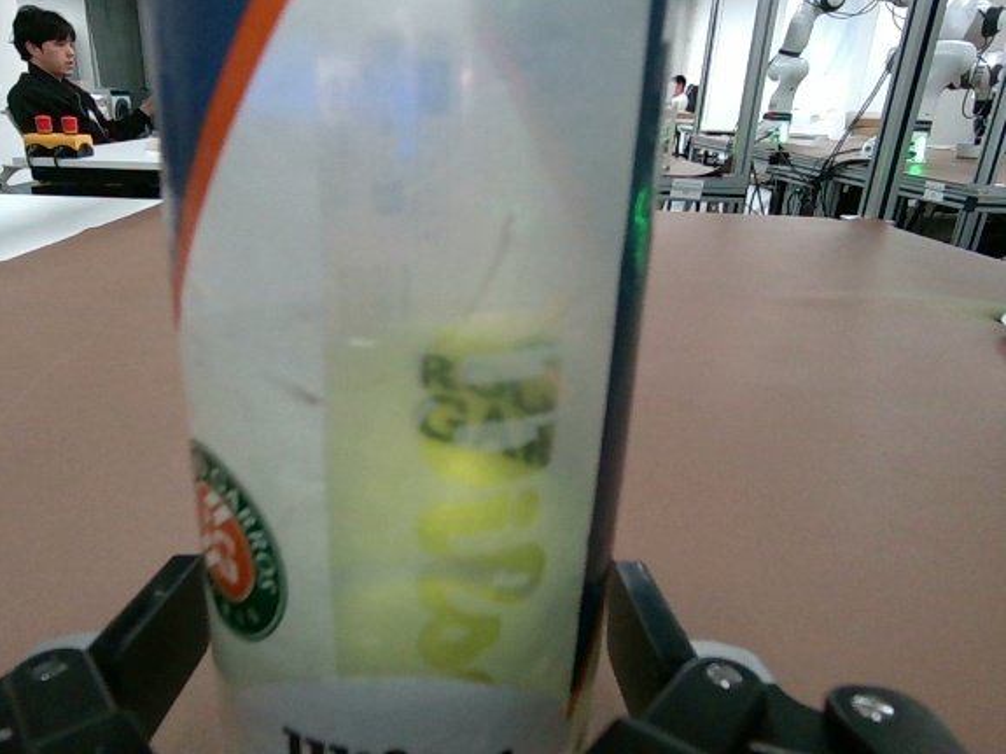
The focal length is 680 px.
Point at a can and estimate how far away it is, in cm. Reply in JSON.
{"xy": [413, 265], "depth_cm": 9.1}
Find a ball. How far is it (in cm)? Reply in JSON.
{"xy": [482, 511], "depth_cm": 10.1}
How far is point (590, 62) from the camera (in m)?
0.088
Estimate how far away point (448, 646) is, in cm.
10.6
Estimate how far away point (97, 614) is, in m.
0.244
